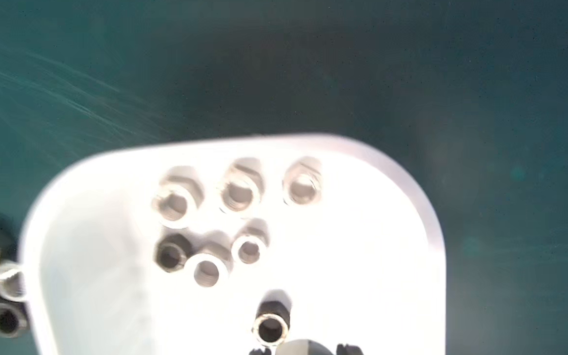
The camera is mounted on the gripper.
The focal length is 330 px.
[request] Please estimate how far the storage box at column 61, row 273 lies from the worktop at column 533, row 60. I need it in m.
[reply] 0.246 metres
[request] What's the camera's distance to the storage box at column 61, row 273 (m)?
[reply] 0.139 metres, roughly.
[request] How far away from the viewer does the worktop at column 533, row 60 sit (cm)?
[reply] Somewhere near 17.2 centimetres.
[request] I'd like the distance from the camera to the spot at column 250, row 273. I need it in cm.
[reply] Roughly 19.2 centimetres.
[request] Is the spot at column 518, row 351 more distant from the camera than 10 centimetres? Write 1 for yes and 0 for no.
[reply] 1
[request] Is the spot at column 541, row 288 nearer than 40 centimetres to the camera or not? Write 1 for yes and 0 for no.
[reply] 1
